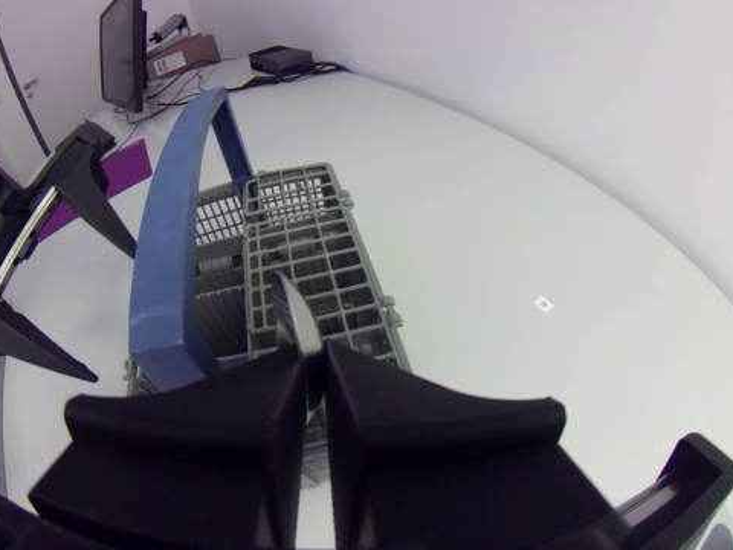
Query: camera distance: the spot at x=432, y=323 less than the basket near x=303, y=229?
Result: Nope
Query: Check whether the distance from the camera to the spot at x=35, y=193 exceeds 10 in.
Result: Nope
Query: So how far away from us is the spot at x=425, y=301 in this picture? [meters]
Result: 0.328
